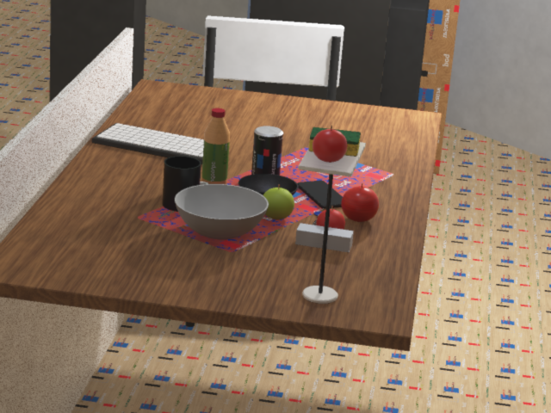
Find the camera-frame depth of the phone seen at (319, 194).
3.13 m
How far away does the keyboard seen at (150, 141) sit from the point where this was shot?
3.35 m
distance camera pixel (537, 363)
4.10 m
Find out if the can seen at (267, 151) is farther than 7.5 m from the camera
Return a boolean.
false
